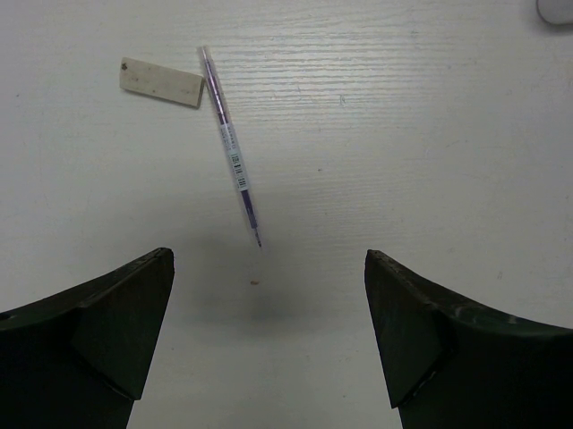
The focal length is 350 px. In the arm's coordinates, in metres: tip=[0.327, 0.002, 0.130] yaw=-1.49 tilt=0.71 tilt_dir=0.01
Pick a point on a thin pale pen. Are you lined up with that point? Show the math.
Thin pale pen: pixel (231, 152)
Going straight down, the gripper lands at: (265, 212)
Offset right in the image ~ -0.022 m
Offset up in the image ~ 0.045 m
Image right, in the arm's axes = (cos(yaw), sin(yaw)) = (cos(-1.49), sin(-1.49)) = (0.081, -0.997)
Image up, in the arm's axes = (-sin(yaw), cos(yaw)) = (0.997, 0.081)
Move = offset right * image right + offset up * image up = -0.022 * (0.081, -0.997) + 0.045 * (0.997, 0.081) = (0.043, 0.026) m
Target = tip + move = (0.327, 0.002) + (0.043, 0.026) = (0.370, 0.028) m
Length of the move = sqrt(0.043**2 + 0.026**2) = 0.050 m
Lined up (within 0.02 m)? 0.050 >= 0.02, so no
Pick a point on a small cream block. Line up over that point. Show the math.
Small cream block: pixel (162, 82)
Going straight down, the gripper lands at: (265, 212)
Offset right in the image ~ -0.067 m
Offset up in the image ~ 0.092 m
Image right, in the arm's axes = (cos(yaw), sin(yaw)) = (cos(-1.49), sin(-1.49)) = (0.081, -0.997)
Image up, in the arm's axes = (-sin(yaw), cos(yaw)) = (0.997, 0.081)
Move = offset right * image right + offset up * image up = -0.067 * (0.081, -0.997) + 0.092 * (0.997, 0.081) = (0.086, 0.074) m
Target = tip + move = (0.327, 0.002) + (0.086, 0.074) = (0.413, 0.076) m
Length of the move = sqrt(0.086**2 + 0.074**2) = 0.113 m
Already lined up (within 0.02 m)? 0.113 >= 0.02, so no
